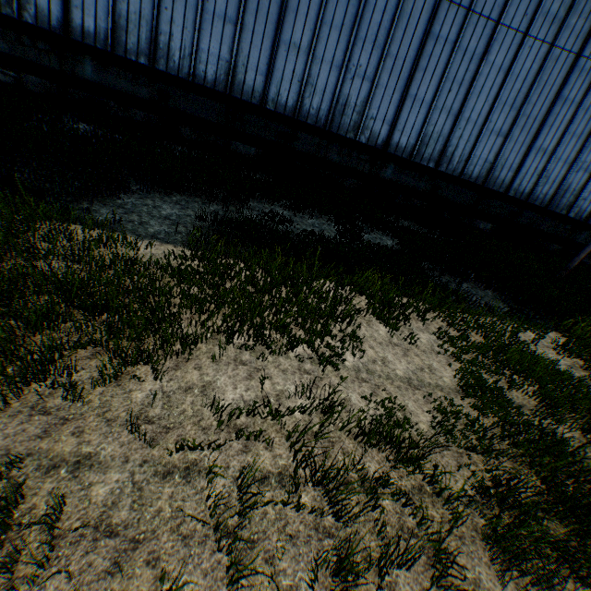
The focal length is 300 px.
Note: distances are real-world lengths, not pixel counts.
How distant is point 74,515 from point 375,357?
175 inches

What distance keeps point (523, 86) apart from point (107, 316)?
18.8 meters

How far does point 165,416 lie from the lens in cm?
341

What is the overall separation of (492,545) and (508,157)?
17201 mm

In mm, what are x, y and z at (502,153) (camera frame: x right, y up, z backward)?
(10244, 7004, -14602)

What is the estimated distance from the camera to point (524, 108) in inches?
542

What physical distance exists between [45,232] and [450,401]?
7.36 m

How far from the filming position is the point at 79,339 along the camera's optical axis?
369 cm

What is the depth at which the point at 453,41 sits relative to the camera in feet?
40.6

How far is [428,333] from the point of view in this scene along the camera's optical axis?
21.5 feet

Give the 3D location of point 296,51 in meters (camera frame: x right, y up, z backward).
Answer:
(0.06, 9.72, -11.76)

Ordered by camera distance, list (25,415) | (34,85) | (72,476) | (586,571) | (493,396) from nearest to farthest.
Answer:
1. (72,476)
2. (25,415)
3. (586,571)
4. (493,396)
5. (34,85)

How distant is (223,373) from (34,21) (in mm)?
14821

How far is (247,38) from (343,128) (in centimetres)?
499

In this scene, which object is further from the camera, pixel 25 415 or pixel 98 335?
pixel 98 335

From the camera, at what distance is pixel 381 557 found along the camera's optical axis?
2908mm

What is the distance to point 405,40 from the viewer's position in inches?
477

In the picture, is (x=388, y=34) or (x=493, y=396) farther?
(x=388, y=34)

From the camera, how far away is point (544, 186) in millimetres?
15625

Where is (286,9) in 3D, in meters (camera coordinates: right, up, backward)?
(-0.33, 10.82, -11.19)

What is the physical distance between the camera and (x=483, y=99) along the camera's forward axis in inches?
530

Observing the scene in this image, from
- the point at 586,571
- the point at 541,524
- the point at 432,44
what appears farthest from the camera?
the point at 432,44

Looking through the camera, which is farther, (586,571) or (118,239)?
(118,239)
